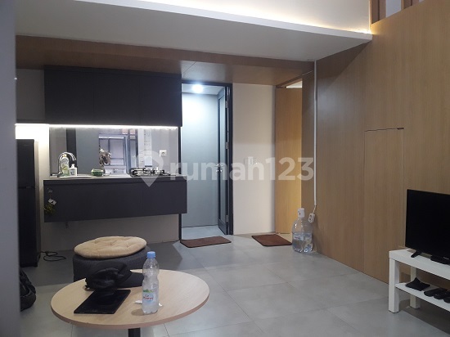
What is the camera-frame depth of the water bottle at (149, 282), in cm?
137.9
